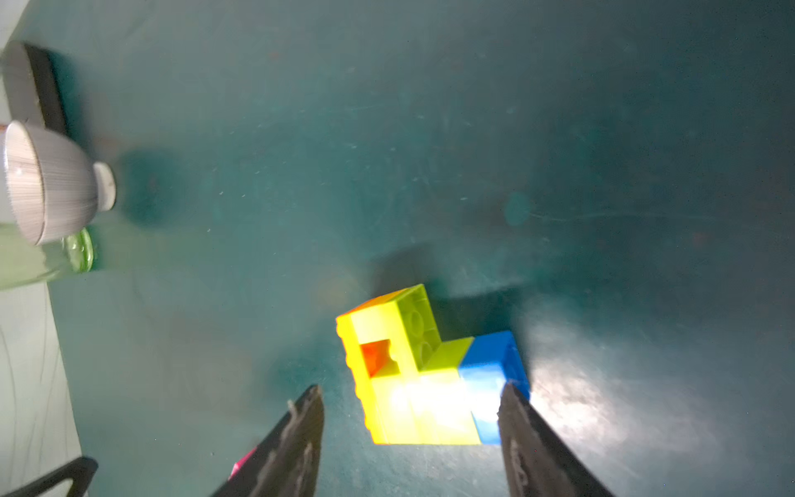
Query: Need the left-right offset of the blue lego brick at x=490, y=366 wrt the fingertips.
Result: 0.032 m to the right.
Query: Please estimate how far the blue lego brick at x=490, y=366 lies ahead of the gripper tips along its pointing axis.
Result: About 0.015 m.
